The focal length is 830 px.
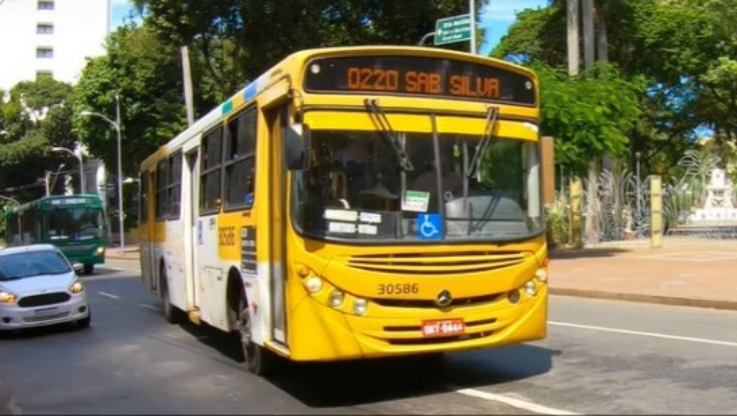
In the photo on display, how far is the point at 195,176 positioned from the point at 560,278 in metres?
10.5

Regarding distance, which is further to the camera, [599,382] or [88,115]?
[88,115]

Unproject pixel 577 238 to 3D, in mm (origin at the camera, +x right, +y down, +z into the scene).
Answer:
(7326, 1068, 29387)

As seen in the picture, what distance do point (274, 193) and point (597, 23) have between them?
98.1ft

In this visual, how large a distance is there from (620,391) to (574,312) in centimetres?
656

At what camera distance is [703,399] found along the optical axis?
23.6 feet

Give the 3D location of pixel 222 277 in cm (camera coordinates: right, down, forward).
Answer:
(-172, 82, 978)

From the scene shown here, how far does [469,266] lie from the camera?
24.3 ft

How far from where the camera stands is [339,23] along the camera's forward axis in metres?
29.1

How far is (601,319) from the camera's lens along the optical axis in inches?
511

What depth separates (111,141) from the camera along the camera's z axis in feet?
165

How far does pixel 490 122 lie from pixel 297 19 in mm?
19873

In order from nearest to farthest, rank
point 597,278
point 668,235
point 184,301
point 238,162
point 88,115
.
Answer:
point 238,162, point 184,301, point 597,278, point 668,235, point 88,115

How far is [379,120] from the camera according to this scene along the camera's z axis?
7437mm

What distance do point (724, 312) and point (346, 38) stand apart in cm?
1937

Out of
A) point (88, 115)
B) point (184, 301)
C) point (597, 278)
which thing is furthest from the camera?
point (88, 115)

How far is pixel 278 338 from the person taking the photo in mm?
7673

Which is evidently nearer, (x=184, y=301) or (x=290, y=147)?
(x=290, y=147)

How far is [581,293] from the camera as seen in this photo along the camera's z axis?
16732 mm

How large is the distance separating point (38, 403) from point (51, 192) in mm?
73059

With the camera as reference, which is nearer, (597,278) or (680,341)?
(680,341)

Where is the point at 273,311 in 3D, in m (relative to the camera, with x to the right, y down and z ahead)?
(-0.89, 0.96, 7.77)

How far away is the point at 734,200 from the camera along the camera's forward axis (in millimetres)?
29249
